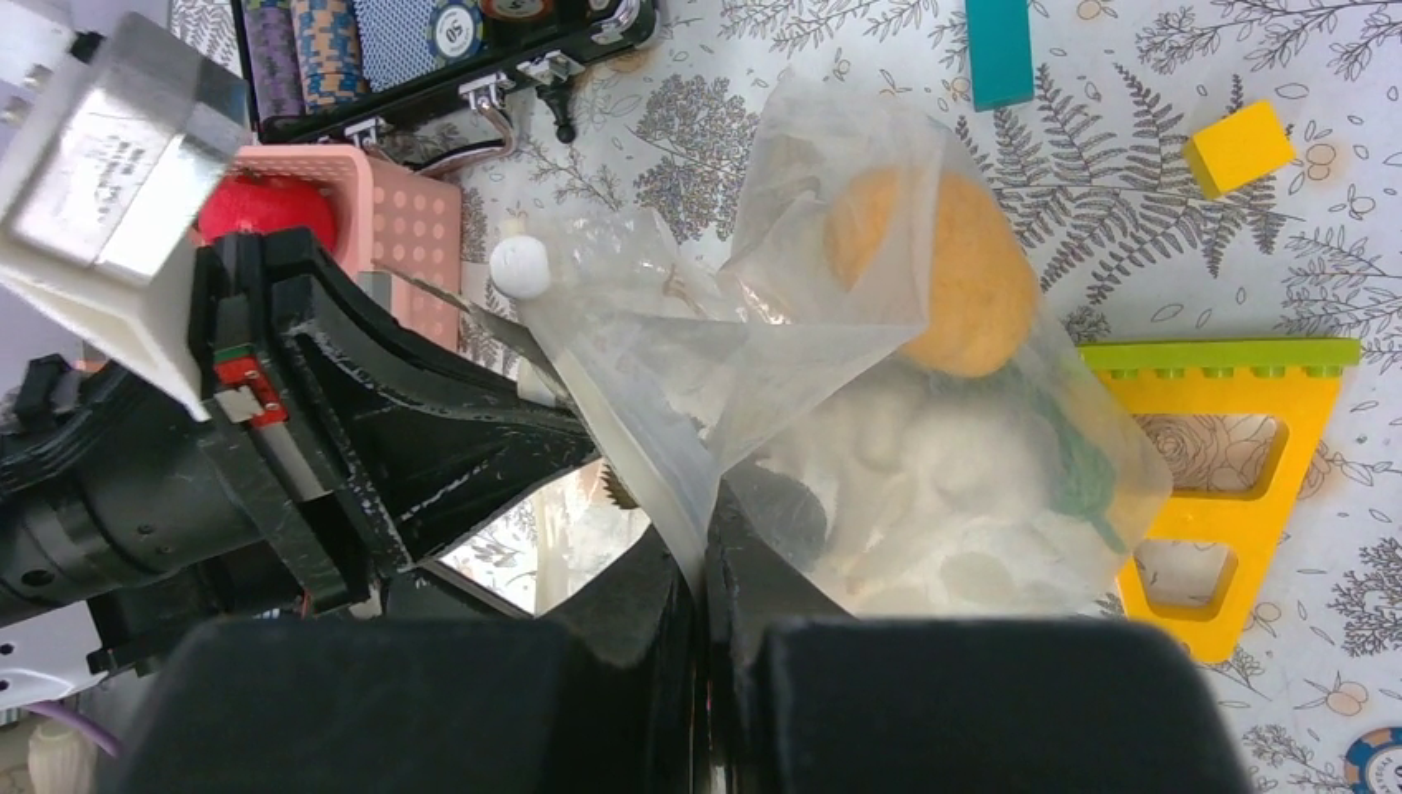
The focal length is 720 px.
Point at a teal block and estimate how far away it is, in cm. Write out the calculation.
Pixel: (991, 50)
Edges: (969, 56), (1030, 51)
Apparent span = √((1030 - 969)² + (56 - 51)²) = 61 px
Physical span ≈ 2.5 cm
Distance from the camera = focal length · physical span / apparent span = 720 · 2.5 / 61 = 29.5 cm
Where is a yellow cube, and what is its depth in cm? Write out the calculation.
Pixel: (1239, 149)
Edges: (1223, 122), (1252, 179)
Apparent span = √((1252 - 1223)² + (179 - 122)²) = 64 px
Physical span ≈ 2.4 cm
Distance from the camera = focal length · physical span / apparent span = 720 · 2.4 / 64 = 27.0 cm
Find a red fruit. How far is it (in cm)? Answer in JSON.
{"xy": [260, 205], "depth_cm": 43.6}
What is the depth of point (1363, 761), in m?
0.290
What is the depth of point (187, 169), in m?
0.140
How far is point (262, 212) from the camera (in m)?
0.437
